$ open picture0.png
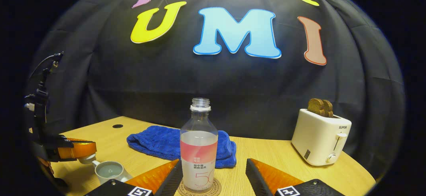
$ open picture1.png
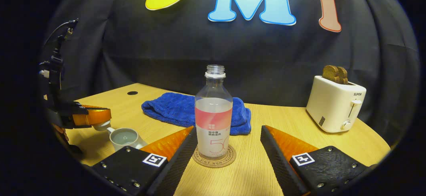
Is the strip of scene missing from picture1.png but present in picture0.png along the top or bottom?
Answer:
top
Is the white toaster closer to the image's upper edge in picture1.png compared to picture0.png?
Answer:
yes
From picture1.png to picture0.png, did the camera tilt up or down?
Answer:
up
